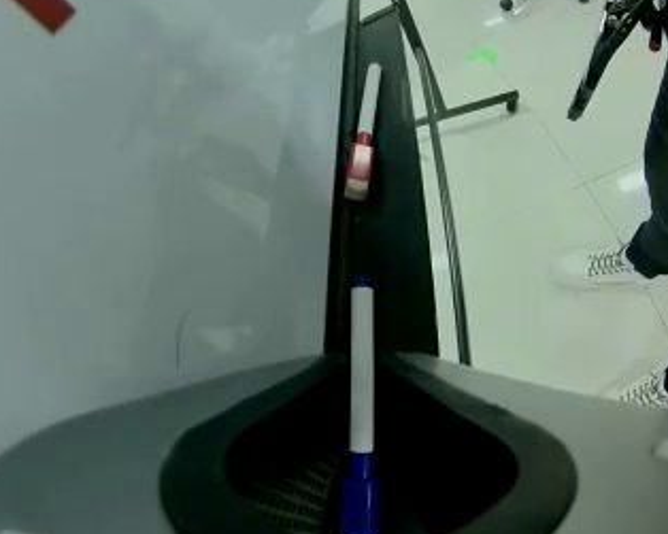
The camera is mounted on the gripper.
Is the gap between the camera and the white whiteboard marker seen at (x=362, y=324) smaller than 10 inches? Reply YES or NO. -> YES
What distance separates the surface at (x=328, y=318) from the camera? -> approx. 5.8 inches
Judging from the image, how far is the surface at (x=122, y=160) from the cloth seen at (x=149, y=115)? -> not found
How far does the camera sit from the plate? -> no plate in view
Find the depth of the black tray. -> approx. 6.0 inches
